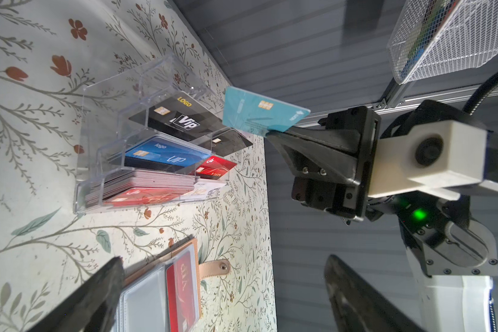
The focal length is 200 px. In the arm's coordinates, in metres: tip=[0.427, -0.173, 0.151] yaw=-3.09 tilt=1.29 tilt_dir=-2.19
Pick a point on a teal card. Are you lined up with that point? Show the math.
Teal card: at (259, 111)
Going straight down, the gripper lands at: (51, 260)
Error right in the image ≈ 0.031 m
Error up in the image ≈ 0.092 m
Image right, in the arm's axes = (cos(yaw), sin(yaw)) = (cos(-3.09), sin(-3.09)) = (-0.999, -0.052)
Image up, in the arm's axes = (-sin(yaw), cos(yaw)) = (0.052, -0.999)
Move = error right × image right + error up × image up = 0.031 × (-0.999, -0.052) + 0.092 × (0.052, -0.999) = (-0.026, -0.094) m
Target = tip + move = (0.427, -0.173) + (-0.026, -0.094) = (0.401, -0.267) m
Distance to move = √((-0.026)² + (-0.094)²) = 0.098 m
Lined up (within 0.02 m)? 0.098 ≥ 0.02, so no
